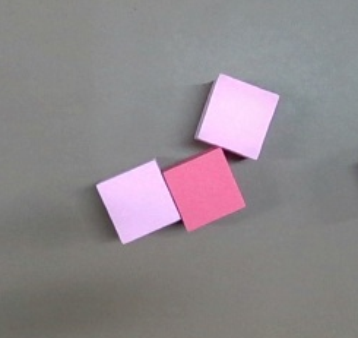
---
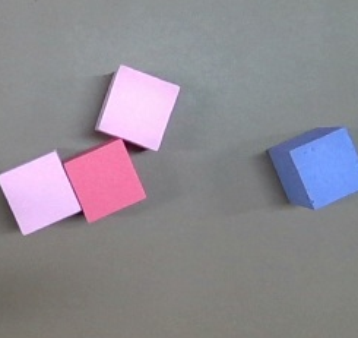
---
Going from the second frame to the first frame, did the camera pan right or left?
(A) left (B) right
A
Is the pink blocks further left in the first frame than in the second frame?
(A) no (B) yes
A
